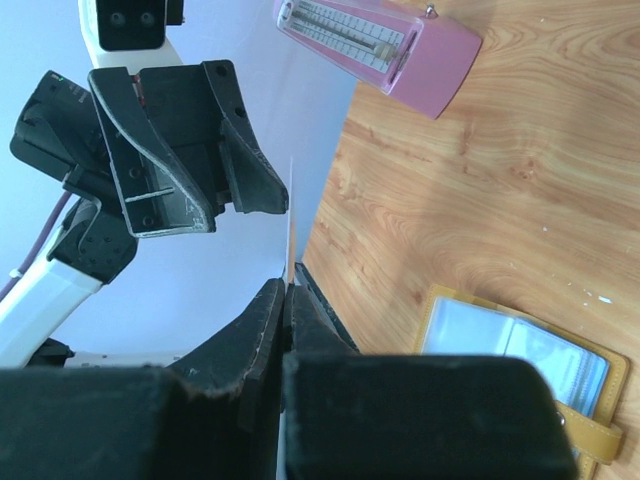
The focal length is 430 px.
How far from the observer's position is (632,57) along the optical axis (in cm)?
29.6

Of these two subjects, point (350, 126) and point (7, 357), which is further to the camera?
point (350, 126)

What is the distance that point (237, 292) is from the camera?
865 mm

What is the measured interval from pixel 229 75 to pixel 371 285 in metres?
0.351

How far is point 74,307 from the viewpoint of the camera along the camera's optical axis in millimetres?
399

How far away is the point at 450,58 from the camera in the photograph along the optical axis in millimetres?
438

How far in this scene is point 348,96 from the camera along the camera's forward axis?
75.6cm

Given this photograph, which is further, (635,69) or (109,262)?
(109,262)

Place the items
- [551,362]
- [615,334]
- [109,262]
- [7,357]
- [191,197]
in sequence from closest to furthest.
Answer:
[191,197] < [615,334] < [551,362] < [109,262] < [7,357]

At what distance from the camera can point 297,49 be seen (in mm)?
706

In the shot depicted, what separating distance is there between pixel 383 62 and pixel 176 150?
0.867ft

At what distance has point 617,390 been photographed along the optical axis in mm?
266

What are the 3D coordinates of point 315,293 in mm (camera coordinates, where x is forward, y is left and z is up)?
(744, 8, -92)

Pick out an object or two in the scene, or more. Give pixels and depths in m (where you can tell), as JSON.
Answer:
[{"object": "card", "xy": [291, 225]}, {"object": "pink block", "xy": [385, 51], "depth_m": 0.436}]

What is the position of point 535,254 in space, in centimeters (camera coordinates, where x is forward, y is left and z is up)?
(33.9, -16.7, -1.1)

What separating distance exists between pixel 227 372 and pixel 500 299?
33.6 cm

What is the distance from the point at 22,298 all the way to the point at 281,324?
0.384m

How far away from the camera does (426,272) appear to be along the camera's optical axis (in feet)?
1.508
